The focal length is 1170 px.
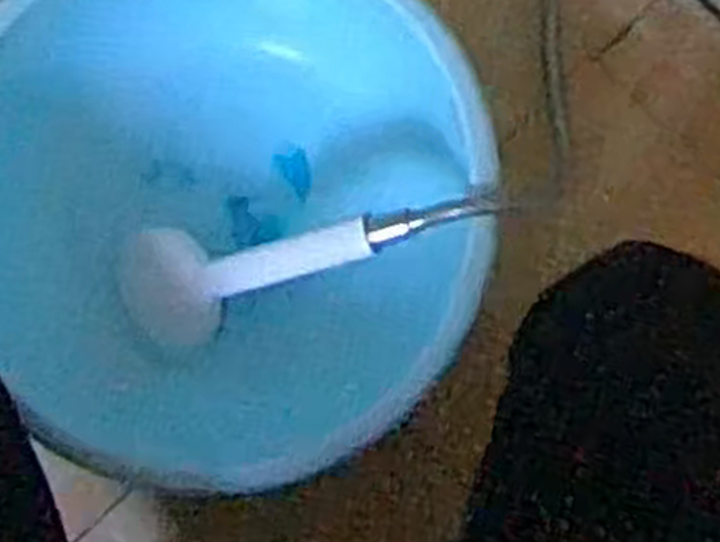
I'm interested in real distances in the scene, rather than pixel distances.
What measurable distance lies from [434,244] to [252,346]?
0.160m

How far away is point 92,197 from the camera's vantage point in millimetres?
872

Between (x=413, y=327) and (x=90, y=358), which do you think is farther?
(x=90, y=358)

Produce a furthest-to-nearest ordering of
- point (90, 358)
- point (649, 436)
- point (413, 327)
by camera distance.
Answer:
point (90, 358) > point (413, 327) > point (649, 436)

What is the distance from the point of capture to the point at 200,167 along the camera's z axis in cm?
91.6

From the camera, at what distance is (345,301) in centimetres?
81.5

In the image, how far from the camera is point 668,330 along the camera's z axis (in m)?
0.713

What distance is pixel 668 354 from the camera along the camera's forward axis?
71.1cm

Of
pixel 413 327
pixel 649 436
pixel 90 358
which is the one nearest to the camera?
pixel 649 436

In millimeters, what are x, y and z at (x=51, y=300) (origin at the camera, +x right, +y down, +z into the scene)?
(-233, 23, 869)

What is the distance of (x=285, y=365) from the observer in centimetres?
83.4

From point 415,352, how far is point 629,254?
0.508ft

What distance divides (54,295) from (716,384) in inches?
18.40

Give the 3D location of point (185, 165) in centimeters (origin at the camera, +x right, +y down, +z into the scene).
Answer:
(-13.7, -8.2, 90.9)

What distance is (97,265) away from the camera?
2.919 ft

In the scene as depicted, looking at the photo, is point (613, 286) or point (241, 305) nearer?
point (613, 286)

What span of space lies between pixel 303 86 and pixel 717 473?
16.44 inches

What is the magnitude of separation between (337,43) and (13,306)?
31.7 cm

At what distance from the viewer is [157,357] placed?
0.877 metres

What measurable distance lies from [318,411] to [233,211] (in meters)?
0.206

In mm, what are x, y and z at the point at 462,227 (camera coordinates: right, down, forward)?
(66, -28, 771)

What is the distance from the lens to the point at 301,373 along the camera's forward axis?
2.718ft

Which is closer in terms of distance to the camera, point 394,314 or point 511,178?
point 394,314
